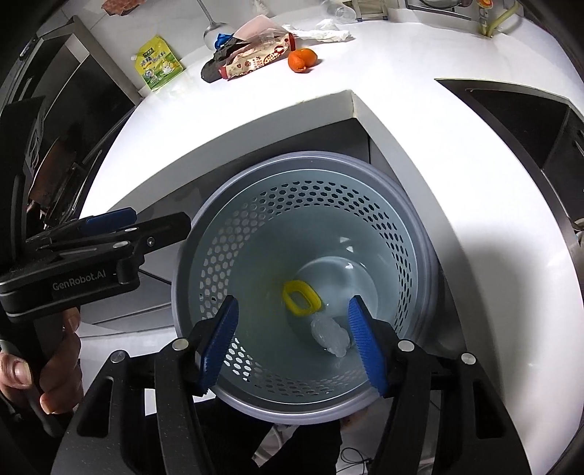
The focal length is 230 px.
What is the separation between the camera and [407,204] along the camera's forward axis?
0.17 metres

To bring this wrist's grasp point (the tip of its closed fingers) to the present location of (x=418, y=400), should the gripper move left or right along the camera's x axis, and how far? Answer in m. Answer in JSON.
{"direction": "right", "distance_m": 0.035}

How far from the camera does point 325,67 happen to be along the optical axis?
0.20m

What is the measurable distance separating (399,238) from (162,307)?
77.4 centimetres

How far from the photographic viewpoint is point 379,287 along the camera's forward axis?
34.3 centimetres

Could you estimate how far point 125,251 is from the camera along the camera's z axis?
8.1cm

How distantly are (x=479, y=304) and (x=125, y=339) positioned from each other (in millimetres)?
1611

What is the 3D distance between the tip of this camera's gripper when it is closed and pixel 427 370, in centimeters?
8.4

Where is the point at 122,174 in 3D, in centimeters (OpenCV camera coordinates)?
(-26.1, -11.4, 25.4)

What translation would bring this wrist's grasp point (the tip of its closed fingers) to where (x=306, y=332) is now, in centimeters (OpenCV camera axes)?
(2.2, 11.5, 26.2)

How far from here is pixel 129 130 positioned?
36.0 centimetres

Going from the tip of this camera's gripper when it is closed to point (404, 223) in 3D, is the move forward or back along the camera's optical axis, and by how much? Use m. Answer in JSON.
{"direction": "forward", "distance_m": 0.052}

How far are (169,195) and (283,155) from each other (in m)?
0.15

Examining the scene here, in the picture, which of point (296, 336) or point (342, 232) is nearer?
point (342, 232)

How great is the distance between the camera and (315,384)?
0.712ft

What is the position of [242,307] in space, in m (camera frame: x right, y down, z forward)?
(-0.078, 0.087, 0.327)

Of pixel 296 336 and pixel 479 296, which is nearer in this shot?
pixel 479 296

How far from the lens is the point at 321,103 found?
0.587 feet

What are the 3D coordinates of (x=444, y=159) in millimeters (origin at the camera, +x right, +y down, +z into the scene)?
(97, -58, 112)

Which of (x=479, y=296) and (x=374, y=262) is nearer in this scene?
(x=479, y=296)

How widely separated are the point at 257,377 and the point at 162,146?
302mm

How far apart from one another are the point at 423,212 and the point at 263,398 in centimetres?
20.1

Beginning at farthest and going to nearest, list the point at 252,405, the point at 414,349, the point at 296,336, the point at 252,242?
1. the point at 296,336
2. the point at 252,242
3. the point at 252,405
4. the point at 414,349

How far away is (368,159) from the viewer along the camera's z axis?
27.4 centimetres

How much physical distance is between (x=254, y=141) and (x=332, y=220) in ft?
0.53

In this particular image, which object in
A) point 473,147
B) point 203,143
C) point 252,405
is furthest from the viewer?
point 203,143

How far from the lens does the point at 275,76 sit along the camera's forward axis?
21.7 centimetres
